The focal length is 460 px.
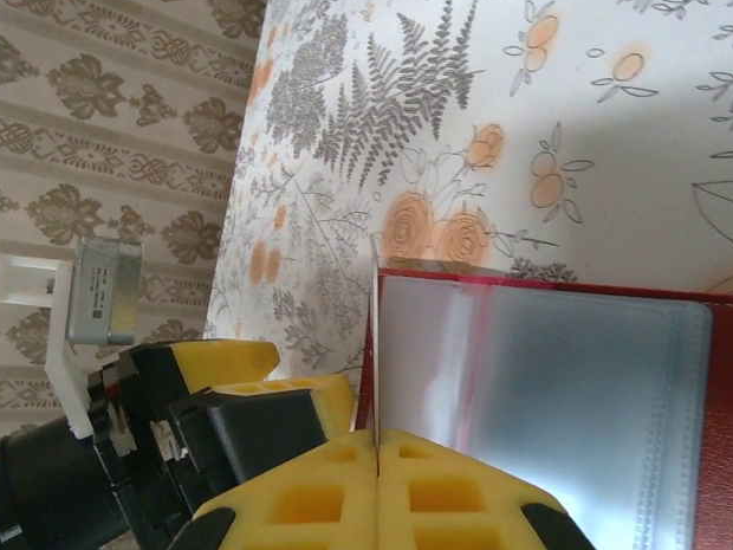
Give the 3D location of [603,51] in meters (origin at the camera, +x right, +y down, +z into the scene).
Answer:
(0.075, -0.071, 0.144)

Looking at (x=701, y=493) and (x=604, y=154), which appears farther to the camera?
(x=604, y=154)

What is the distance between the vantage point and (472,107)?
19.4 cm

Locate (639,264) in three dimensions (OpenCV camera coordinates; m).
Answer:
(0.075, -0.003, 0.126)

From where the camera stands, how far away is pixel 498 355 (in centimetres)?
16.2

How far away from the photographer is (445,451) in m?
0.079

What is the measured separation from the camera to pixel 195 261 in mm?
596

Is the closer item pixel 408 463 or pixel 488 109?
pixel 408 463

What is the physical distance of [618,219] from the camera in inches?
5.21

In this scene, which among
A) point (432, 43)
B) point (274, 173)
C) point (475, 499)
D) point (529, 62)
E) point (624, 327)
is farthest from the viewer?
point (274, 173)

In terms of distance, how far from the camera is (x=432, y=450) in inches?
3.13

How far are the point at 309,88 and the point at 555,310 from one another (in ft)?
0.935

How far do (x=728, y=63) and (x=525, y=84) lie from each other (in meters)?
0.067

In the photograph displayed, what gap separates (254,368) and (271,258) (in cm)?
11.8

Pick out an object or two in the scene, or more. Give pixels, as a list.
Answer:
- thin card (375,336)

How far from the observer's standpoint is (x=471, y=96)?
195 millimetres

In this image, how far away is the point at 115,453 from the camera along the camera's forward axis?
16.4 cm

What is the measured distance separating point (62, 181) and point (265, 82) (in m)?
0.254
